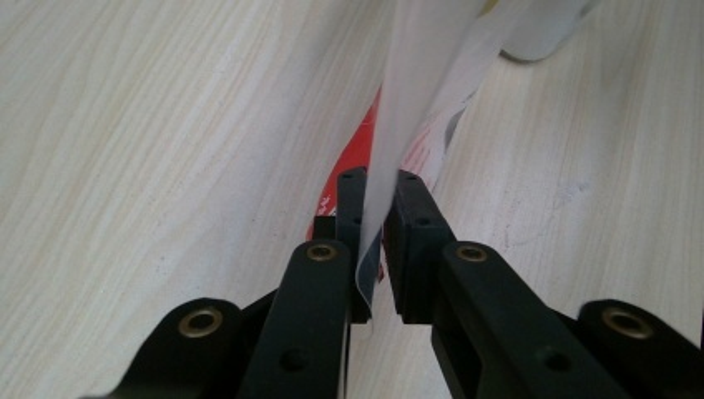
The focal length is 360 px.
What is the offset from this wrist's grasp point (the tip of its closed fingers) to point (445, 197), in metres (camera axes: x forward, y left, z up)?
(0.083, -0.045, -0.003)

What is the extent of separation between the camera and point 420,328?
0.170m

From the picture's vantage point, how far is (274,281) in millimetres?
177

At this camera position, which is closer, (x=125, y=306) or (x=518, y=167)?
(x=125, y=306)

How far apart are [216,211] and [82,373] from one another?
93 mm

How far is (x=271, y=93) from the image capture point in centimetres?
20.9

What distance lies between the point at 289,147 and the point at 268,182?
2.3 cm

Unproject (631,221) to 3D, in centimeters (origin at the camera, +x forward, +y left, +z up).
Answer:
(18.8, -14.7, -1.2)

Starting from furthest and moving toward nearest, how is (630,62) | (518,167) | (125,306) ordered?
(630,62) → (518,167) → (125,306)

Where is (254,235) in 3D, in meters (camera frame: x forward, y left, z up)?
(0.184, 0.049, -0.018)

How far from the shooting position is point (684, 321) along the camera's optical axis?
17.3 centimetres

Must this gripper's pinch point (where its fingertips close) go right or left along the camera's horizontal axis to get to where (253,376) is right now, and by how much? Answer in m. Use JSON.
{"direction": "left", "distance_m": 0.018}

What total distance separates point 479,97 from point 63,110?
9.41 inches

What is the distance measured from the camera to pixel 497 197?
191 millimetres

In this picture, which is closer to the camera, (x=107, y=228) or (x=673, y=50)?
(x=107, y=228)

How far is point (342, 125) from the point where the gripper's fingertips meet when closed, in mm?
103

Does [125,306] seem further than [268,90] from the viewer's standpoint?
No

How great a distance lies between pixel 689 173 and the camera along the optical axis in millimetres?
197

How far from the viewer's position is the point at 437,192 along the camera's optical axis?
19.1 cm

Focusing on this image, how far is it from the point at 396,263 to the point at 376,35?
0.587 ft

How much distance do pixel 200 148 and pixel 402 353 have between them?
0.149 meters

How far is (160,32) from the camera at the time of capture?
0.222 metres

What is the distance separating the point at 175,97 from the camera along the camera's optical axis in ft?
0.682

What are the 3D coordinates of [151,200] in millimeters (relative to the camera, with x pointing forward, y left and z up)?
(189, 105, 0)

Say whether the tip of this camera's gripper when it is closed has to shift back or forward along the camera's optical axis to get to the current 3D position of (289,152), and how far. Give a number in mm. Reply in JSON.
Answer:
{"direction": "forward", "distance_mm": 90}

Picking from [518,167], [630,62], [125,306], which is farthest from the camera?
[630,62]

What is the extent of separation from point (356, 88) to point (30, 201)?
0.185 m
